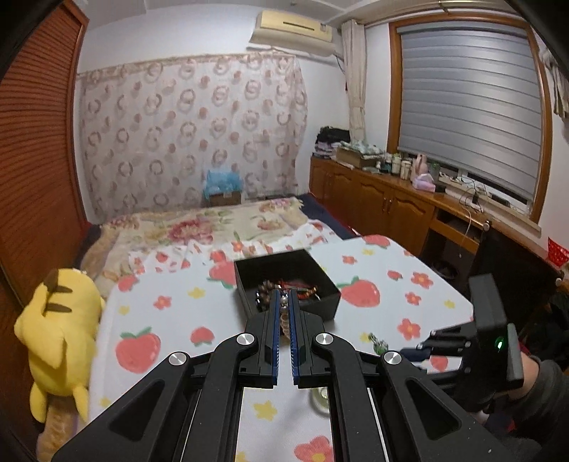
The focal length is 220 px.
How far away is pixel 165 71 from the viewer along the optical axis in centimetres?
129.6

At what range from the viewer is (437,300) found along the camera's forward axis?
13.63 inches

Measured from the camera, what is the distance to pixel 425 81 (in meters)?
1.216

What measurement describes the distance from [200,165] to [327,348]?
2.149m

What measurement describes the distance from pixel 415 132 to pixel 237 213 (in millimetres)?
1684

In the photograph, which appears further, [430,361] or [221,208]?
[221,208]

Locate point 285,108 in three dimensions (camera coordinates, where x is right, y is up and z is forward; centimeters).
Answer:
(0.7, 135.1, 191.4)

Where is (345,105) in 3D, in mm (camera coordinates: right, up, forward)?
(707, 1594, 2114)

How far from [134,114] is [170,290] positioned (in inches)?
77.10

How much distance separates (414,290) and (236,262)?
34.4 cm

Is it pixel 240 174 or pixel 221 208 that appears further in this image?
pixel 240 174

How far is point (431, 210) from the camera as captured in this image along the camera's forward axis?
115.4cm

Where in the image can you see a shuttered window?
[469, 92]

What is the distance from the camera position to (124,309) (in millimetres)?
295

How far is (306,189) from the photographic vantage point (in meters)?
2.483

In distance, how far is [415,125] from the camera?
150.3 cm

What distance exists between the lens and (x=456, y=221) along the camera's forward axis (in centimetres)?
108.0

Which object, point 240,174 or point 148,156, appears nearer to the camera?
point 148,156
